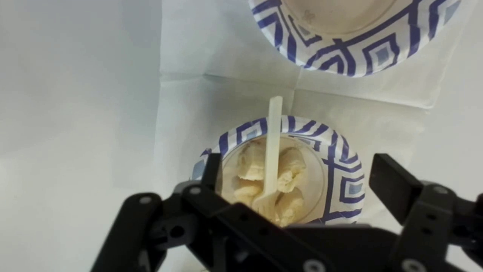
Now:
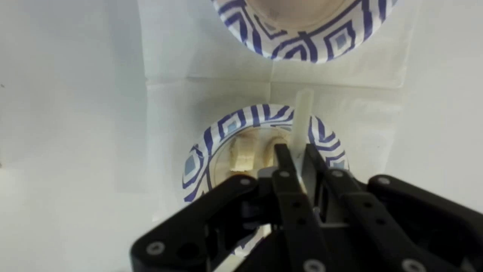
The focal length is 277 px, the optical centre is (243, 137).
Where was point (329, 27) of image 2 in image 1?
[369, 38]
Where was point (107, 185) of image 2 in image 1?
[106, 181]
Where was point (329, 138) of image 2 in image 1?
[351, 160]
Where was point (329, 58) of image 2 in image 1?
[368, 73]
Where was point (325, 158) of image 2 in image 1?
[341, 178]
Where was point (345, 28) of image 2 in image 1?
[387, 42]
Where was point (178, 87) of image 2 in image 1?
[194, 85]
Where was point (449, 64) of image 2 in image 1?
out of view
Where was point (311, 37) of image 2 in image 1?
[348, 47]
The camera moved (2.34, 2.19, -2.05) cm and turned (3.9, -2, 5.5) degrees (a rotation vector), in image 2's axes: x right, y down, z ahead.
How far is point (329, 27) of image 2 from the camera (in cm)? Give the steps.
Match in image 1: (369, 38)
Lens distortion: small
Without the rotation = (369, 38) rotated by (-3.9, 2, -5.5) degrees = (369, 46)
Shift in x = 369 - 329 = 40 px
Pixels from centre = 369 - 243 = 126 px
Depth = (focal length × move right - pixels from centre × move ahead) / shift = (277 × 2.34 - 126 × (-2.05)) / 40 = (648.18 - (-258.3)) / 40 = 906.48 / 40 = 22.7 cm
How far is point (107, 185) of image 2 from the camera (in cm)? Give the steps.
Match in image 1: (106, 181)
Lens distortion: small
Without the rotation = (106, 181) rotated by (-3.9, 2, -5.5) degrees = (122, 212)
Shift in y = 212 - 185 = 27 px
Pixels from centre = 212 - 137 = 75 px
Depth = (focal length × move down - pixels from centre × move ahead) / shift = (277 × 2.19 - 75 × (-2.05)) / 27 = (606.63 - (-153.75)) / 27 = 760.38 / 27 = 28.2 cm
